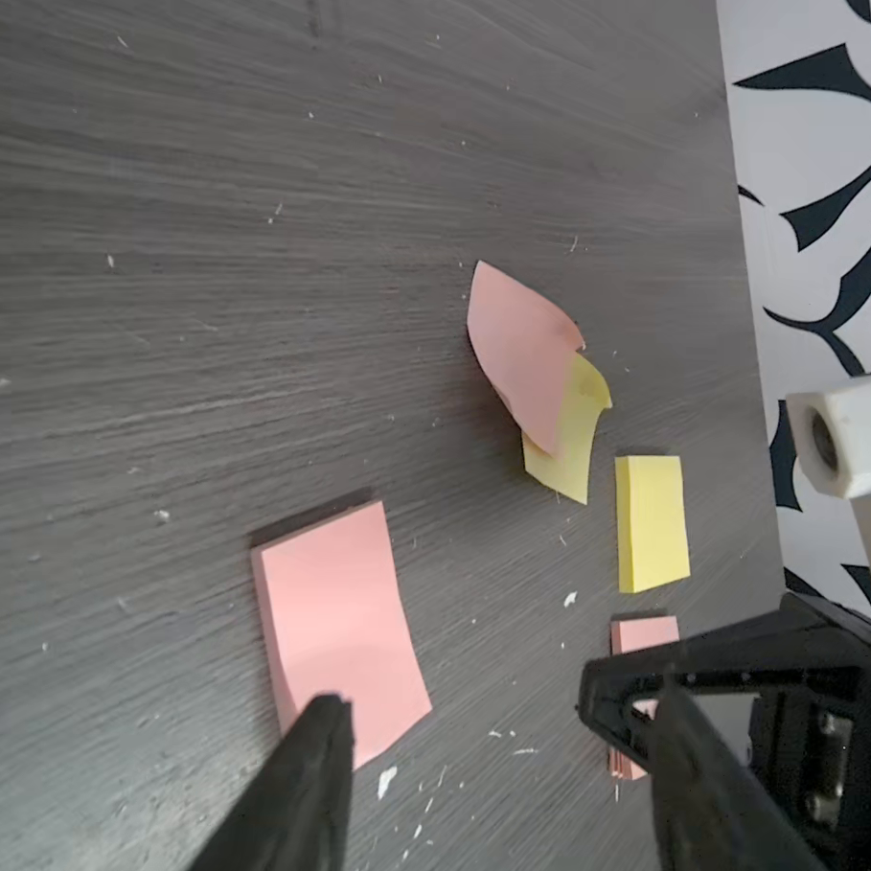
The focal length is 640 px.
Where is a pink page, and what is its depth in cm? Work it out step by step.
Pixel: (333, 622)
Opposite edges: (311, 527), (366, 760)
Apparent span = sqrt((366 - 311)^2 + (760 - 527)^2) = 239 px
True span: about 8.4 cm
Distance = focal length * true span / apparent span = 640 * 8.4 / 239 = 22.5 cm
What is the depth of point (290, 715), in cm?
20.9
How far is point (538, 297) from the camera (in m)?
0.326
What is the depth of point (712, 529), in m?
0.510
